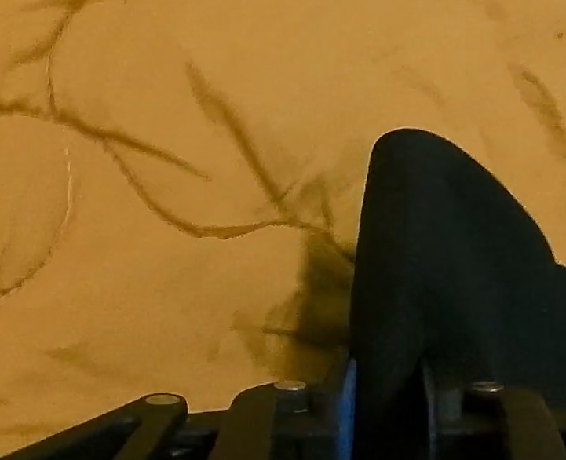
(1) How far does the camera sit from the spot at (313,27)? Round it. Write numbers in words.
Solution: twenty-four centimetres
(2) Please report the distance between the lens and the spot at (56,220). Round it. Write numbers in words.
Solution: sixteen centimetres
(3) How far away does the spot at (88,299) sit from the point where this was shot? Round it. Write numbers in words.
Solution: fifteen centimetres
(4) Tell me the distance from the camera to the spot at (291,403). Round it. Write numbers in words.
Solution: ten centimetres
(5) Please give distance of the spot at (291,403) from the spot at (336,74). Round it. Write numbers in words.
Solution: seventeen centimetres
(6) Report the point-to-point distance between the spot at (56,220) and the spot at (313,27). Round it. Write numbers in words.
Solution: fourteen centimetres
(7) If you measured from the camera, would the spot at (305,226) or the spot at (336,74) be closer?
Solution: the spot at (305,226)
